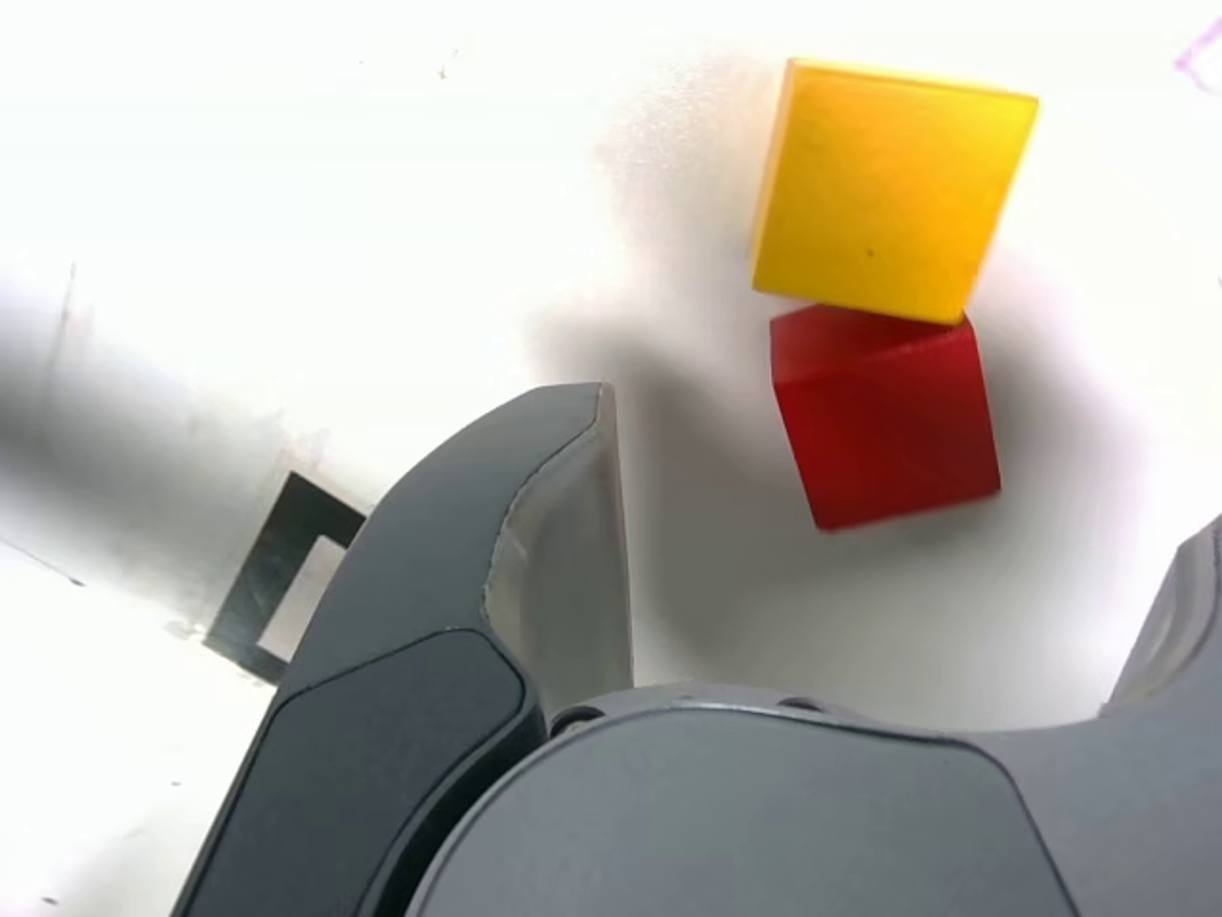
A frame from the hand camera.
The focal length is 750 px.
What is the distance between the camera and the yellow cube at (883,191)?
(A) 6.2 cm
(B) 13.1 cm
B
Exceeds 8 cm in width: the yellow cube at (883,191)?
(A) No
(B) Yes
A
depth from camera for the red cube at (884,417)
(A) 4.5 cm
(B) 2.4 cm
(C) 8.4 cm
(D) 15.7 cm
D
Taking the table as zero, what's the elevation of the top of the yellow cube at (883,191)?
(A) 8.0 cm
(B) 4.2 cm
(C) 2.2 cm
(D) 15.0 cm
B
